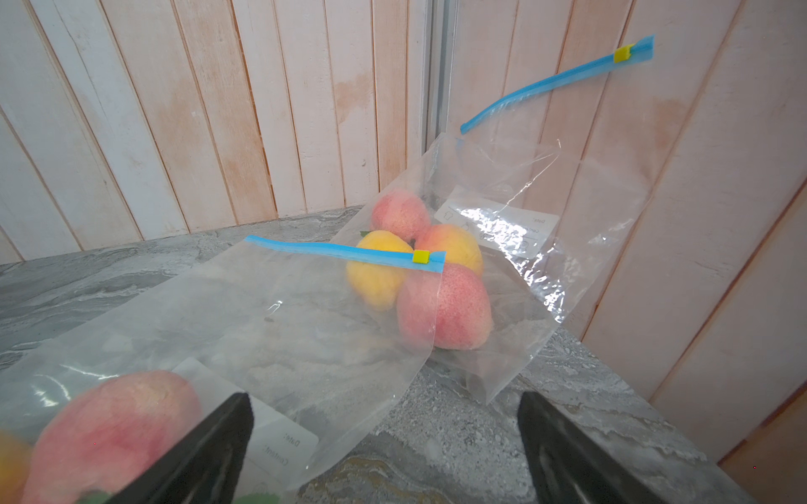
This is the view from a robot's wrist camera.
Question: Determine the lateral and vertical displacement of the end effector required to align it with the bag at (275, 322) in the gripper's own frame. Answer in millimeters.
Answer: Aligning the claw with the bag at (275, 322) in the tool frame takes 119 millimeters to the left and 109 millimeters down.

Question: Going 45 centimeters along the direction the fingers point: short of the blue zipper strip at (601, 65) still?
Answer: no

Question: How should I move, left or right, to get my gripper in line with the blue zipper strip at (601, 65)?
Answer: Right, as far as I can tell.

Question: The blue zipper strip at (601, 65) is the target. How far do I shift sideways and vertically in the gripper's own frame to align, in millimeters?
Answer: You'd move 177 millimeters to the right and 110 millimeters up.

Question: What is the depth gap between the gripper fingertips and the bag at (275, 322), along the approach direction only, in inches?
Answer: Approx. 6.7 inches.

